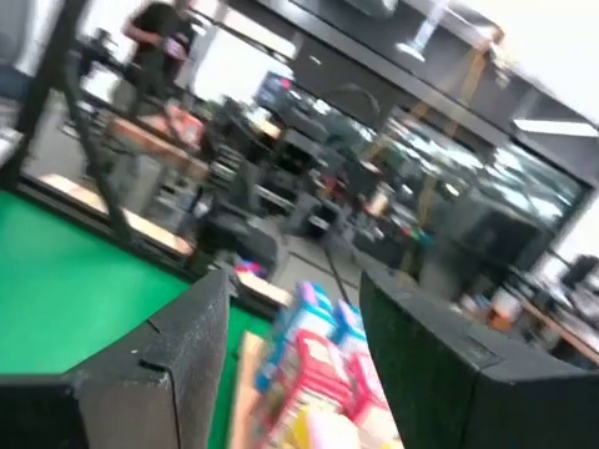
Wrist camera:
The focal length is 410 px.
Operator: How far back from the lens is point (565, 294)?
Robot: about 3.60 m
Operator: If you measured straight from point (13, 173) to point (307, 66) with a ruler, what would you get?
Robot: about 3.11 m
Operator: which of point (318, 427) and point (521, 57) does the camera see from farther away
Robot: point (521, 57)
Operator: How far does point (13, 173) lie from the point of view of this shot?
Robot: about 0.64 m
